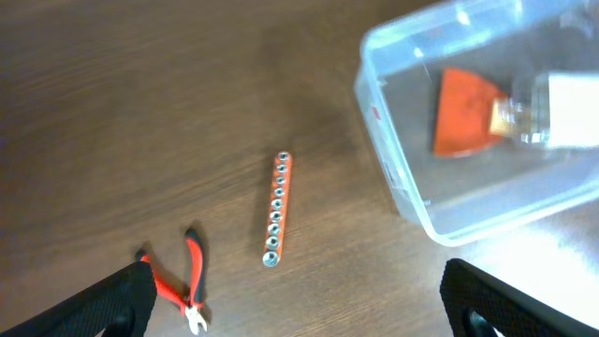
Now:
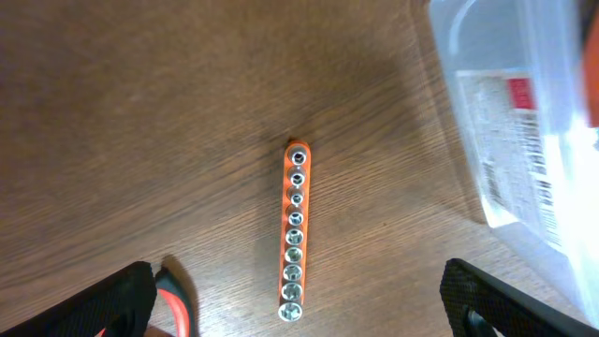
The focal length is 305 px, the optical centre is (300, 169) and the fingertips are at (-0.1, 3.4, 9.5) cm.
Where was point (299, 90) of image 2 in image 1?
[288, 125]
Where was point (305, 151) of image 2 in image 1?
[288, 155]
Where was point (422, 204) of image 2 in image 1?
[359, 198]
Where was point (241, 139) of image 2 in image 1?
[252, 149]
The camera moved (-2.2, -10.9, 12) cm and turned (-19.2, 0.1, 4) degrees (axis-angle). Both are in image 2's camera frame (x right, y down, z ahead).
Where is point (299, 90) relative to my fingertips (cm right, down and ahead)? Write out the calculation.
Same point in image 1: (288, 125)
Lens distortion: small
Without the rotation = (288, 125) rotated by (19.2, -0.1, -4) degrees = (279, 12)
Shift in y = 12 - 90 = -78 px
Pixels from centre = 12 - 169 = -157 px
Depth = (focal length * move down - pixels from centre * move ahead) / shift = (305 * (-10.9) - (-157) * 12) / (-78) = (-3324.5 - (-1884)) / (-78) = -1440.5 / (-78) = 18.5 cm
Right of the camera = (x - centre x) * depth / focal length = (299 - 300) * 18.5 / 305 = -0.1 cm
Down from the camera = (y - centre y) * depth / focal length = (90 - 169) * 18.5 / 305 = -4.8 cm
From the fingertips = (right, down, depth) - fingertips = (-0.1, -4.8, 18.5) - (-0.1, 3.4, 9.5) = (0.0, -8.2, 9.0) cm
Between the fingers? no
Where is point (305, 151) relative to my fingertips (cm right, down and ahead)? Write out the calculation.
Same point in image 1: (288, 155)
Lens distortion: small
Without the rotation = (288, 155) rotated by (19.2, -0.1, -4) degrees = (282, 48)
Shift in y = 48 - 151 = -103 px
Pixels from centre = 48 - 169 = -121 px
Depth = (focal length * move down - pixels from centre * move ahead) / shift = (305 * (-10.9) - (-121) * 12) / (-103) = (-3324.5 - (-1452)) / (-103) = -1872.5 / (-103) = 18.2 cm
Right of the camera = (x - centre x) * depth / focal length = (305 - 300) * 18.2 / 305 = 0.3 cm
Down from the camera = (y - centre y) * depth / focal length = (151 - 169) * 18.2 / 305 = -1.1 cm
From the fingertips = (right, down, depth) - fingertips = (0.3, -1.1, 18.2) - (-0.1, 3.4, 9.5) = (0.4, -4.5, 8.7) cm
Between the fingers? no
